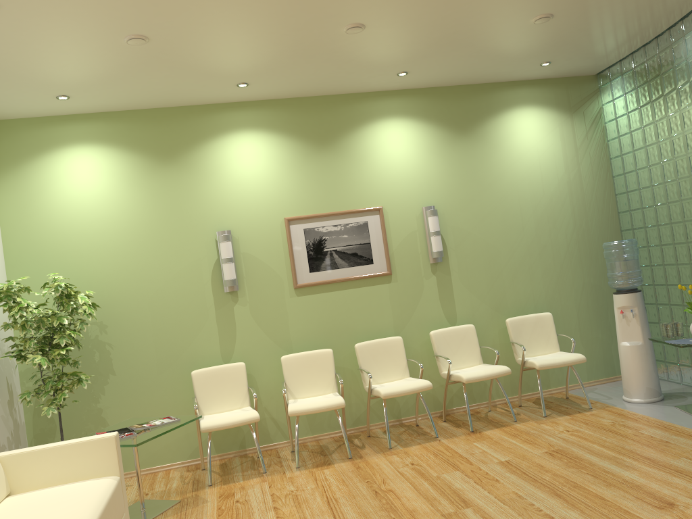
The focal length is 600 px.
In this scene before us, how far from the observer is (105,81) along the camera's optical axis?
15.8 feet

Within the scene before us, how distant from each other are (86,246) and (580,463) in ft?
14.7

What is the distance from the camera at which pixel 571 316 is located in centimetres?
642

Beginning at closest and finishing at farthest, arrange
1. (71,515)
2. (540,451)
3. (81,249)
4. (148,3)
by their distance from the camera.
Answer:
(71,515), (148,3), (540,451), (81,249)

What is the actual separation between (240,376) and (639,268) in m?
3.83

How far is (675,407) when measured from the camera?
5.22 m

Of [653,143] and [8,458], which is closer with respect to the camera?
[8,458]

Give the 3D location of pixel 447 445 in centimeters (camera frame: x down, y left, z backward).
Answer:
(157, -85, -506)

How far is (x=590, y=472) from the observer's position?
405cm

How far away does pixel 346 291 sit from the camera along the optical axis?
593cm

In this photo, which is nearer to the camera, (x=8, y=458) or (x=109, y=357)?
(x=8, y=458)

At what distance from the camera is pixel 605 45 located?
5664mm

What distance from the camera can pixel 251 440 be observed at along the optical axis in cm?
567

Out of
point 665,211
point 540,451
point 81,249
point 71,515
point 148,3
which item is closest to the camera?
point 71,515

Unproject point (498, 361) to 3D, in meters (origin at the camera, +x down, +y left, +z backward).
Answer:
(1.06, -1.58, -6.22)

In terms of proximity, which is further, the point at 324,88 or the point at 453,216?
the point at 453,216

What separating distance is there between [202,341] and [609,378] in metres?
4.31

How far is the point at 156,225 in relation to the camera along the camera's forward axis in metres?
5.59

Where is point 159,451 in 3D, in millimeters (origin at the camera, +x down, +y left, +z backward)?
(1758, 1708, -5498)

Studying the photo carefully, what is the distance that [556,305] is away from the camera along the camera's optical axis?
6385 mm

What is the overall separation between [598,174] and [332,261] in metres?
3.13

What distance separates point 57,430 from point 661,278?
5940 mm

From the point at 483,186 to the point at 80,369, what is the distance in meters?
4.30
